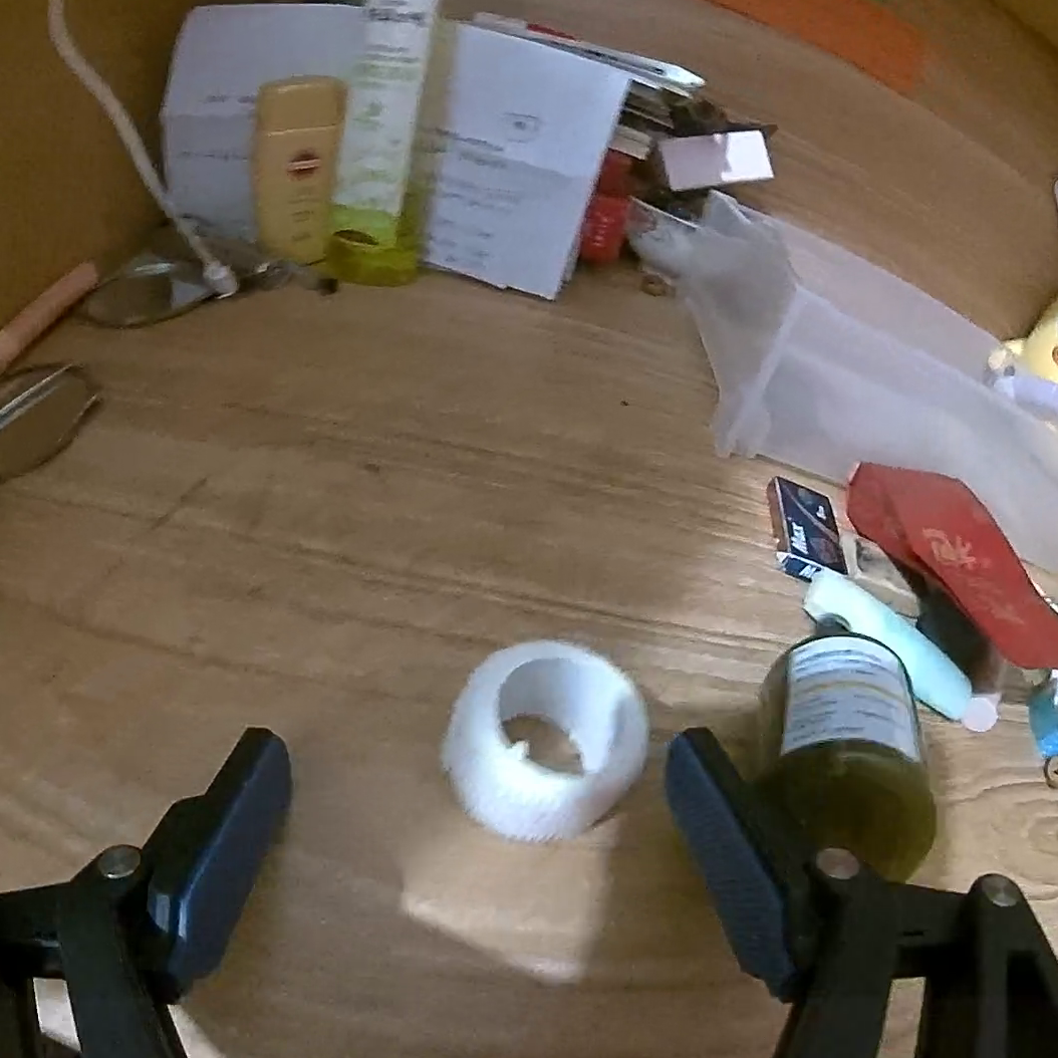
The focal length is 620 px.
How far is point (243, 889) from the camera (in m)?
0.082
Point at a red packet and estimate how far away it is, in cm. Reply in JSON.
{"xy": [934, 529], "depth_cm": 17.6}
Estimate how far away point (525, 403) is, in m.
0.231
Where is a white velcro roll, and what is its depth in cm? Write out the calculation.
Location: (560, 683)
Endpoints: (494, 831), (595, 655)
Size in the image = sqrt((595 - 494)^2 + (831 - 655)^2) = 203 px
Actual size ≈ 4.1 cm
Distance = focal length * actual size / size in the image = 620 * 4.1 / 203 = 12.5 cm
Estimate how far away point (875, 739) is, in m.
0.094
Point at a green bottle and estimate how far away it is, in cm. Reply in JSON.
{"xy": [839, 724], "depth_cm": 10.1}
